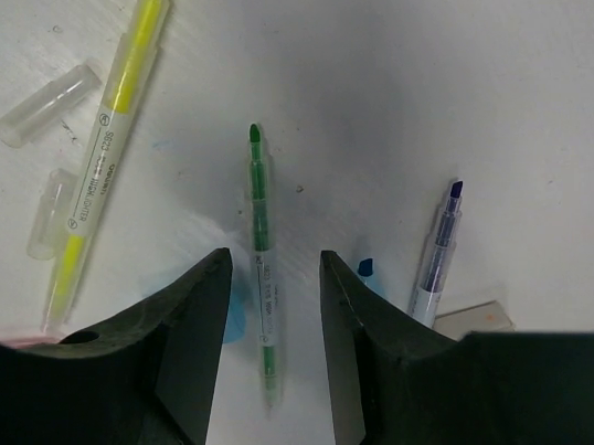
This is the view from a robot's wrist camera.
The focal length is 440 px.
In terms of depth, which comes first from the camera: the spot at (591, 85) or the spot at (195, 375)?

the spot at (195, 375)

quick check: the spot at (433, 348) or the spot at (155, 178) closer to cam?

the spot at (433, 348)

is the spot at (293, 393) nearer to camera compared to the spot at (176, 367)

no

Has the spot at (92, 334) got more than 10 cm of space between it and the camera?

no

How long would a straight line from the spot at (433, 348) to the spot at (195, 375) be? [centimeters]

5.6 cm

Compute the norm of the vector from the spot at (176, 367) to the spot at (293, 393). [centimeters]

13.9 cm

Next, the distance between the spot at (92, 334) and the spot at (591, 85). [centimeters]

15.8 cm

